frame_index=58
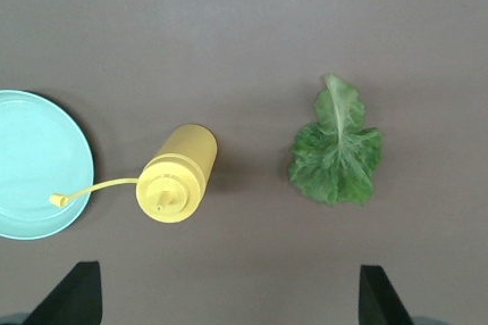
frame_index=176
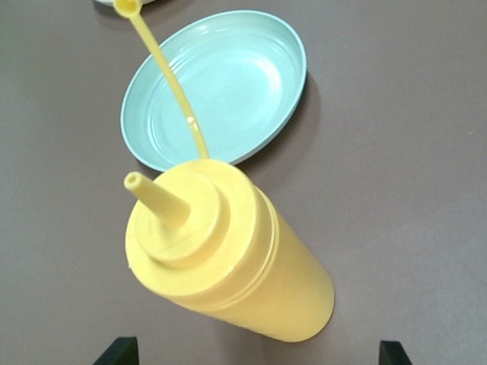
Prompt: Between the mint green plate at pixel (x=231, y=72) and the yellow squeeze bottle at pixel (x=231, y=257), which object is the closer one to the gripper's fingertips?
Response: The yellow squeeze bottle.

